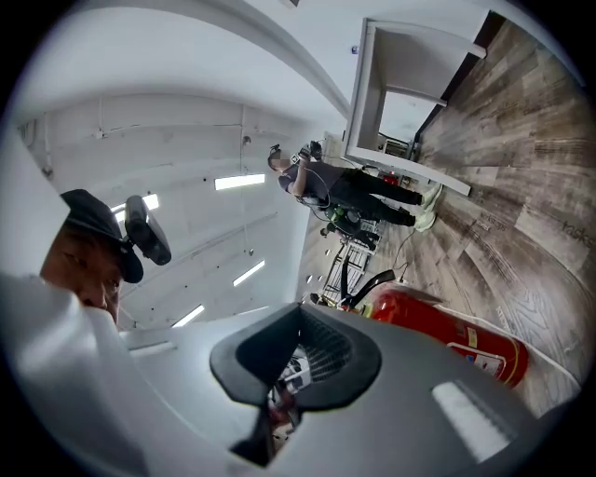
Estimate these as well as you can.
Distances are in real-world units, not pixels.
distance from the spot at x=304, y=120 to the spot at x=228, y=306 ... 634.7 centimetres
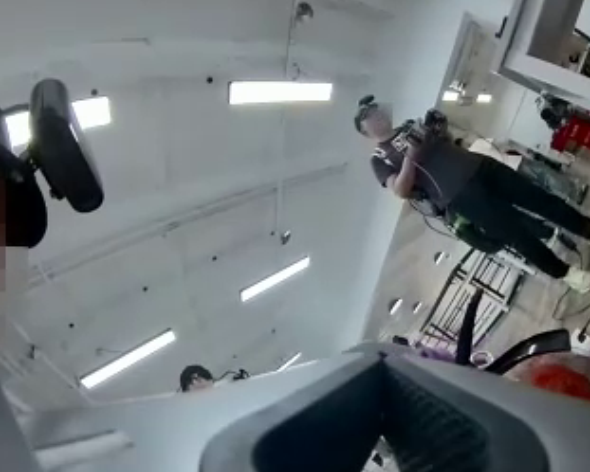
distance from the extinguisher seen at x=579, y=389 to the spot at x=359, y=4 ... 367.9 centimetres
